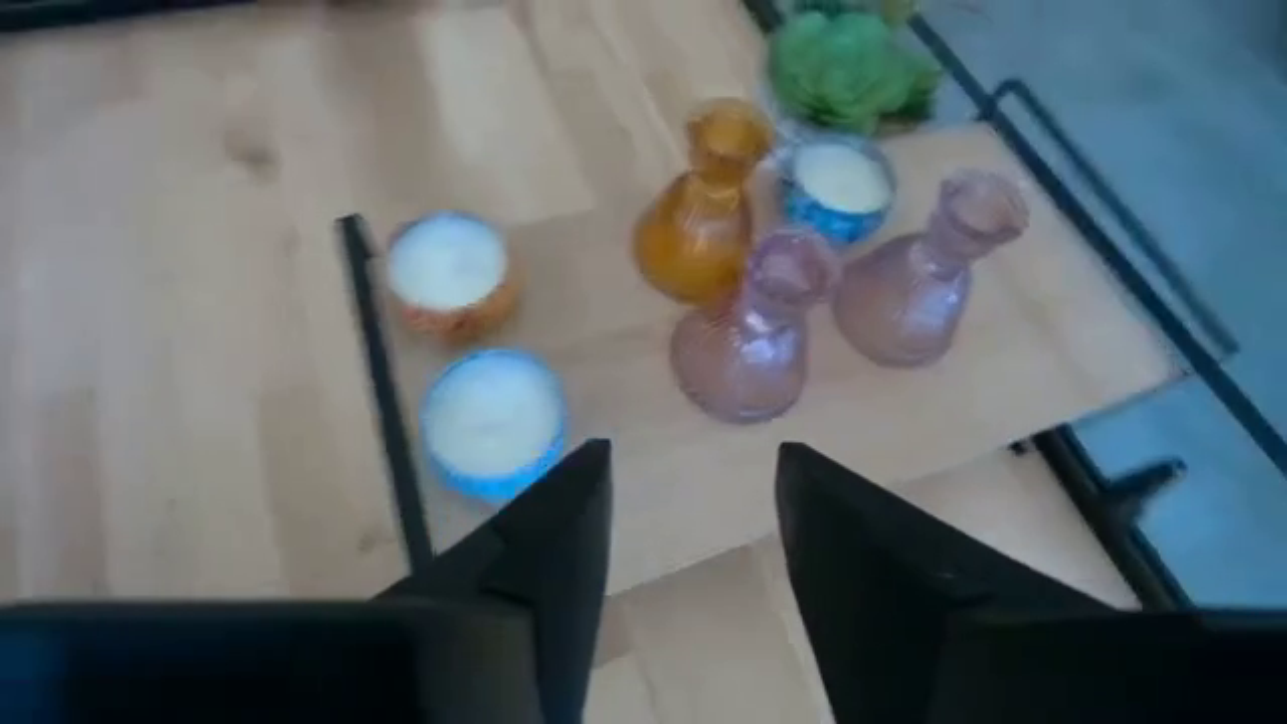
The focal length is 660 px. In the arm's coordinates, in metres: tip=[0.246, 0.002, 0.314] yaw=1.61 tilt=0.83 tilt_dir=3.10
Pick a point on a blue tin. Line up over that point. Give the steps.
Blue tin: at (847, 228)
Spot straight below the gripper: (609, 628)
Gap right in the image: about 0.112 m
Gap up in the image: about 0.185 m
Image right, in the arm's axes = (cos(yaw), sin(yaw)) = (cos(1.61), sin(1.61)) = (-0.039, 0.999)
Image up, in the arm's axes = (-sin(yaw), cos(yaw)) = (-0.999, -0.039)
Move = gap right * image right + gap up * image up = 0.112 * (-0.039, 0.999) + 0.185 * (-0.999, -0.039) = (-0.189, 0.105) m
Goal = tip + move = (0.246, 0.002) + (-0.189, 0.105) = (0.057, 0.107) m
Length of the move = sqrt((-0.189)^2 + 0.105^2) = 0.216 m
Lined up before moving (within 0.02 m)? 0.216 >= 0.02, so no
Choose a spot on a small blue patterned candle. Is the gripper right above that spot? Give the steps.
Small blue patterned candle: at (837, 173)
Spot straight below the gripper: (609, 628)
Gap right in the image: about 0.106 m
Gap up in the image: about 0.212 m
Image right, in the arm's axes = (cos(yaw), sin(yaw)) = (cos(1.61), sin(1.61)) = (-0.039, 0.999)
Image up, in the arm's axes = (-sin(yaw), cos(yaw)) = (-0.999, -0.039)
Move = gap right * image right + gap up * image up = 0.106 * (-0.039, 0.999) + 0.212 * (-0.999, -0.039) = (-0.216, 0.098) m
Goal = tip + move = (0.246, 0.002) + (-0.216, 0.098) = (0.030, 0.100) m
Length of the move = sqrt((-0.216)^2 + 0.098^2) = 0.237 m
Lined up (within 0.02 m)? 0.237 >= 0.02, so no
